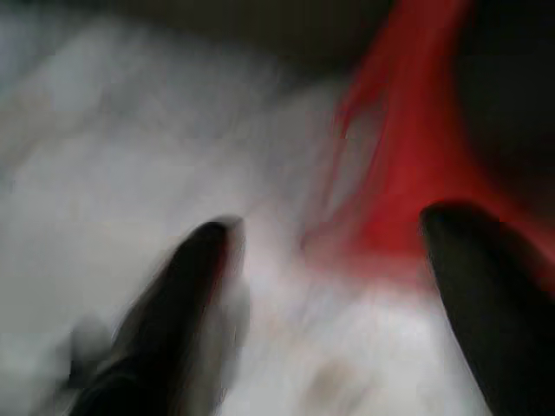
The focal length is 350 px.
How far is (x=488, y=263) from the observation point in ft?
0.239

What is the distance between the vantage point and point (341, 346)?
63.6cm

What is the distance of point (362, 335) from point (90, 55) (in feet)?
2.698

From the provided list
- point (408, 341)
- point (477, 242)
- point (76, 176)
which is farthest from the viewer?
point (76, 176)

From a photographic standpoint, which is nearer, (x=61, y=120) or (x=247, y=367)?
(x=247, y=367)

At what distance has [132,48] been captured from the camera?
0.776m

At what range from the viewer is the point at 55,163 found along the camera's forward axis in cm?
75.4

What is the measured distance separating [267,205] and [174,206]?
0.180 m

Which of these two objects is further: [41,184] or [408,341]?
[41,184]

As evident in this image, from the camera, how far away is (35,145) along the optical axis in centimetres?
76.7

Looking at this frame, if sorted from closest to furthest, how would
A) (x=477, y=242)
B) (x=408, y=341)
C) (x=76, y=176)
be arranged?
(x=477, y=242), (x=408, y=341), (x=76, y=176)

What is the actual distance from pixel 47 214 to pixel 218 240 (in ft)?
2.626

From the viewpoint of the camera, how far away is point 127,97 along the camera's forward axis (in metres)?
0.757

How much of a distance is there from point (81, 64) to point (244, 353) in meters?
0.713

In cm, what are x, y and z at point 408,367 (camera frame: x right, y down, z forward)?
(23.3, 28.8, 62.3)

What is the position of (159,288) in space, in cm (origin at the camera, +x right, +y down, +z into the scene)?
(-2.3, 1.6, 6.8)

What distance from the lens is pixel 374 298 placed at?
0.638 meters

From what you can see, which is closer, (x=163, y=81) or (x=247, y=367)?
(x=247, y=367)

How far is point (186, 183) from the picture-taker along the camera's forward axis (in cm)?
68.6

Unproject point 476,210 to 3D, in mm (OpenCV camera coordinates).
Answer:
(45, 1, 79)

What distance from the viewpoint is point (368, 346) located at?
632 millimetres

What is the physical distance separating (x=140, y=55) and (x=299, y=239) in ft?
1.764

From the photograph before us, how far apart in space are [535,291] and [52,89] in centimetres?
94.5
